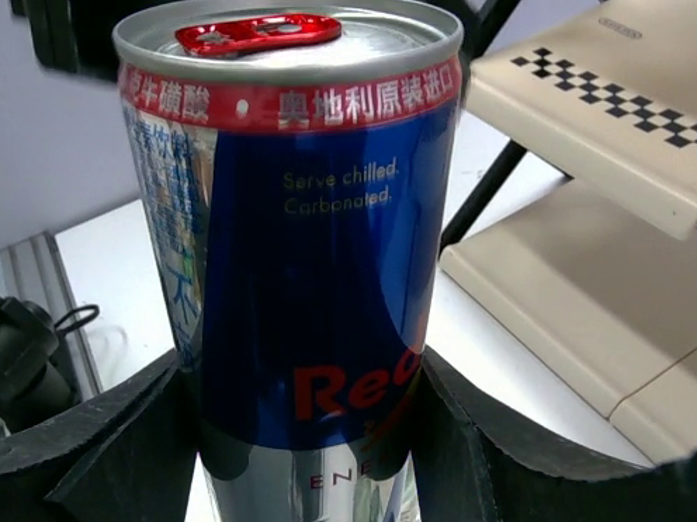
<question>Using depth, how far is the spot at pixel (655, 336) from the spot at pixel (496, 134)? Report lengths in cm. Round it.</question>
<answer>I'd say 38 cm.</answer>
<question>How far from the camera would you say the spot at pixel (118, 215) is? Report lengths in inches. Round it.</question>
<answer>The spot at pixel (118, 215) sits about 29 in away.</answer>
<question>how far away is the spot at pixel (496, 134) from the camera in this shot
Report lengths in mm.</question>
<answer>Estimated at 792 mm.</answer>
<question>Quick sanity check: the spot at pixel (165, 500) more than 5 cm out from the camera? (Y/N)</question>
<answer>Y</answer>
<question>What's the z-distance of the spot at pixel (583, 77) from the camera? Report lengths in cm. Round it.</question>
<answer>The camera is 44 cm from the spot at pixel (583, 77).</answer>
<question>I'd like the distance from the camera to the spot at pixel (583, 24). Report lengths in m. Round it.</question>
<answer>About 0.50 m.</answer>
